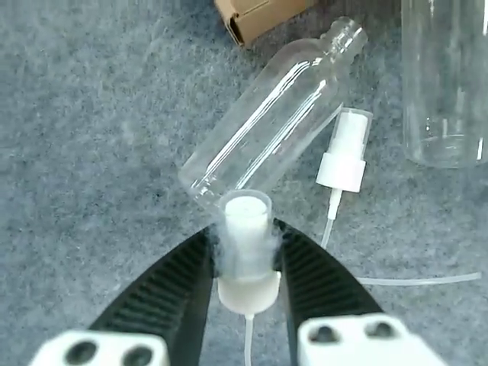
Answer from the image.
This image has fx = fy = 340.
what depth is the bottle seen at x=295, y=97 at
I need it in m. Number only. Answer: 0.187
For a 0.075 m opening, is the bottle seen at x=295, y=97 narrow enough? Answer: yep
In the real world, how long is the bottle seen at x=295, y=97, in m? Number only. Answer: 0.129
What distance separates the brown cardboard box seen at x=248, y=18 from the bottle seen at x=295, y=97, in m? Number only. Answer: 0.050
